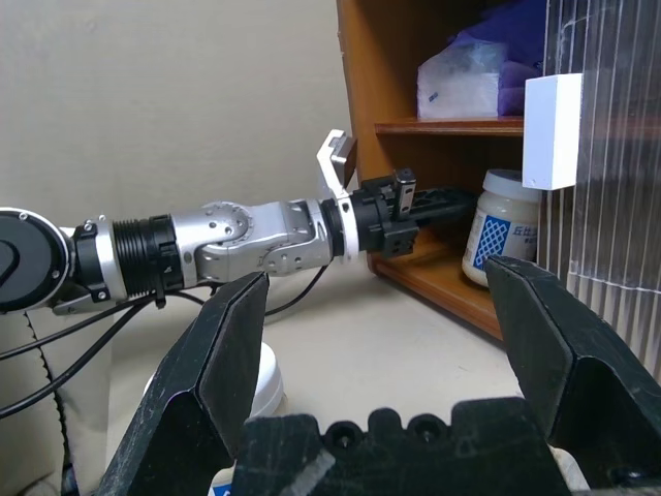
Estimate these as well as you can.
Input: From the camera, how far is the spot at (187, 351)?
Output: 2.9 inches
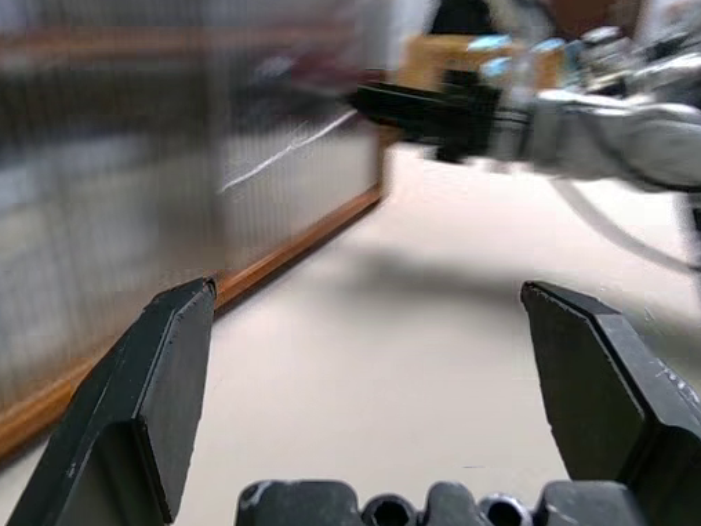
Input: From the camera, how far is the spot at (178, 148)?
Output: 11.1 inches
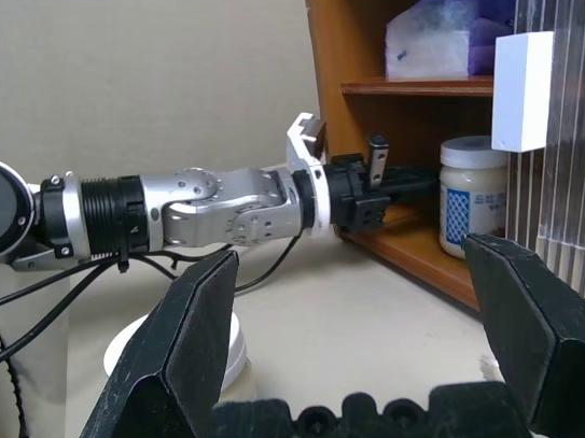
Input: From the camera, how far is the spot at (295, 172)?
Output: 13.0 inches
